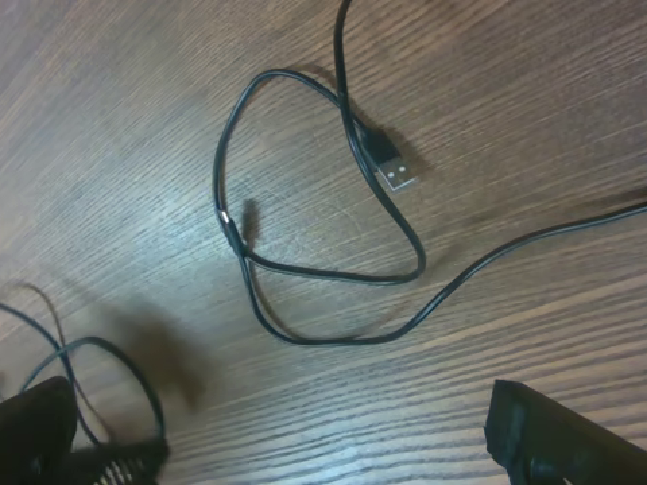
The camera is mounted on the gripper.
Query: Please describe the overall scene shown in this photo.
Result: The photo shows a brown wood-grain surface with a thin black cable lying in a loose loop, one end of which has a metal-tipped connector. Dark gripper parts appear at the lower left and lower right edges, and further dark cable curves are visible at the lower left.
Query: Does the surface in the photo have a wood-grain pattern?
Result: Yes, the surface has a visible wood-grain pattern.
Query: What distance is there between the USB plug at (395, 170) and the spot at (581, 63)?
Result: about 8.0 cm
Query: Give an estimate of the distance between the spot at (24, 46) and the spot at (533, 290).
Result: about 34.7 cm
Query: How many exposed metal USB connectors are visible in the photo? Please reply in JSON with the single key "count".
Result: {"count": 1}
